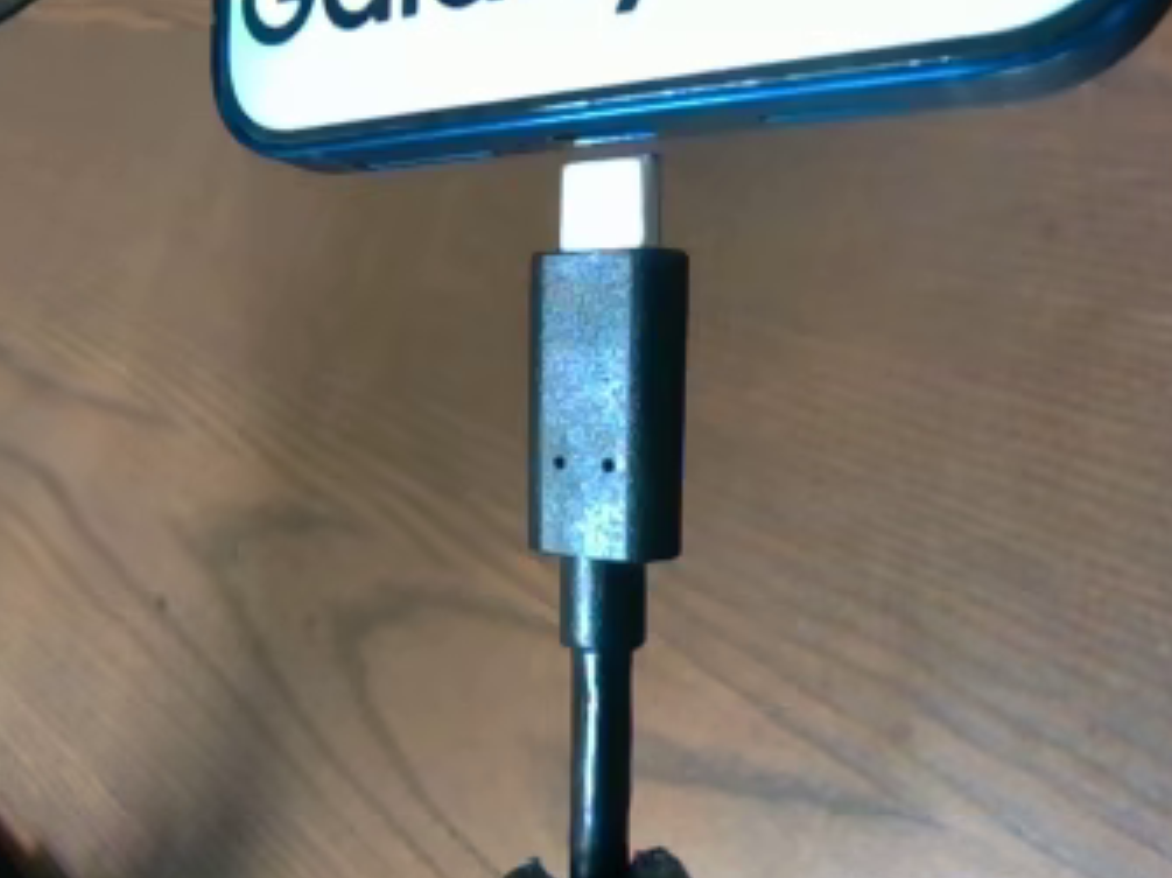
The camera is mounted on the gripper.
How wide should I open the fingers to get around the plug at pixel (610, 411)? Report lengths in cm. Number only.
1.2
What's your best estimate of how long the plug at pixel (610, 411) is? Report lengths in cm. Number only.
3.1
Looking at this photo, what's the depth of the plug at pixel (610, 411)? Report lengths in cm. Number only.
8.8
